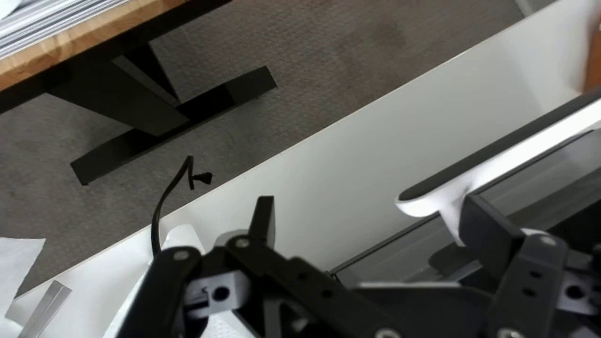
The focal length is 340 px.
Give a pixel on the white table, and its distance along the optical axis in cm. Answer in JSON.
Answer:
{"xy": [324, 175], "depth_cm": 35.9}

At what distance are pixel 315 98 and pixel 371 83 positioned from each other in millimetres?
197

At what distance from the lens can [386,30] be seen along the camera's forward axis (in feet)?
3.84

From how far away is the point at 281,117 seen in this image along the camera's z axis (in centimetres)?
113.6

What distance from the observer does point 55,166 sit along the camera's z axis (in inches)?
42.47

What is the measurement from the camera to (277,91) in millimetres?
1137

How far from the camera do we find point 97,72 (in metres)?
0.50

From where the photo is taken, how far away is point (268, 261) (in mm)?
102

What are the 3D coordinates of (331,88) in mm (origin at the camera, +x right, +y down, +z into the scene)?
(96, -276, 1151)

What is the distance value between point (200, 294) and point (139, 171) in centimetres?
110.8

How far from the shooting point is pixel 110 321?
33.3 centimetres

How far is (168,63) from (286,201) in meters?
0.95

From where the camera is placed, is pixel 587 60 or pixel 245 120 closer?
pixel 587 60

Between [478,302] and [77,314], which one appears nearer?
[478,302]

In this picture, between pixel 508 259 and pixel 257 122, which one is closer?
pixel 508 259

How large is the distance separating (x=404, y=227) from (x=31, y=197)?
1185mm

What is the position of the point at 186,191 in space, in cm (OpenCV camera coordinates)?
(-37.1, 6.6, 109.3)

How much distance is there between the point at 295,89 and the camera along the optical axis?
114.2 cm
